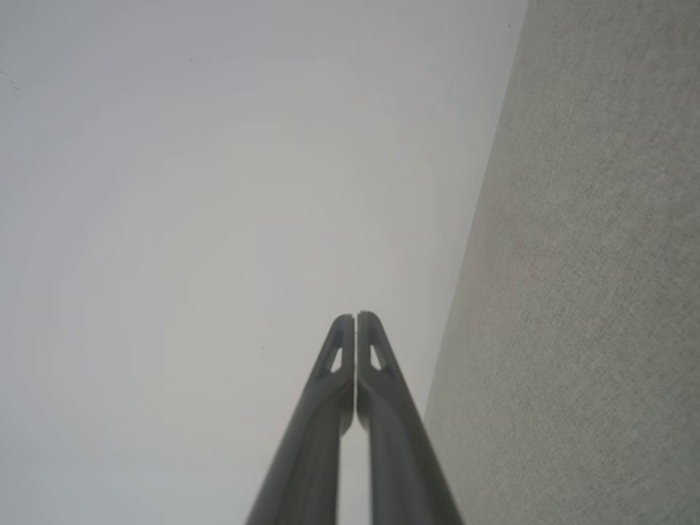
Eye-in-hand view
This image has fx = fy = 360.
Camera distance of the spot at pixel 535,326?
A) 0.551m
B) 0.824m
C) 0.247m
D) 0.369m
C
At what distance from the camera does the spot at pixel 630,244 appear?
A) 0.271m
B) 0.167m
B
From where the camera stands, is the spot at pixel 504,177 or the spot at pixel 577,158 closer?
A) the spot at pixel 504,177
B) the spot at pixel 577,158
B
distance from the spot at pixel 602,286 to the spot at pixel 630,244?
A) 0.028m
B) 0.081m
C) 0.047m
D) 0.139m
A
